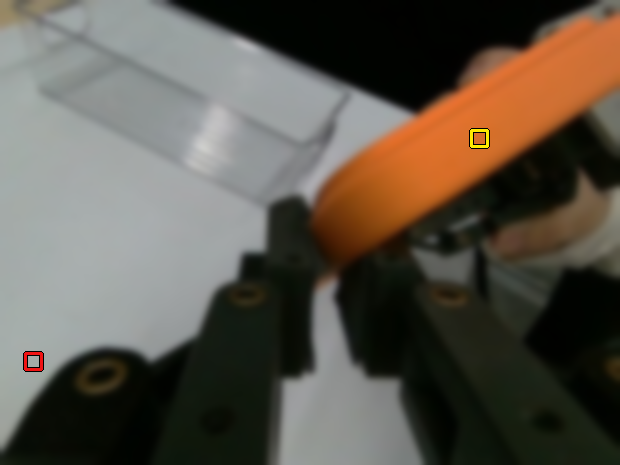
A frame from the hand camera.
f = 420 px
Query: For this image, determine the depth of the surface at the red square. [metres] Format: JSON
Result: {"result_m": 0.224}
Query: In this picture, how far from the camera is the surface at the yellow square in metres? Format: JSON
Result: {"result_m": 0.086}
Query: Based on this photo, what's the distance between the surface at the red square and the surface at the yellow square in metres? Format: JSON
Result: {"result_m": 0.248}
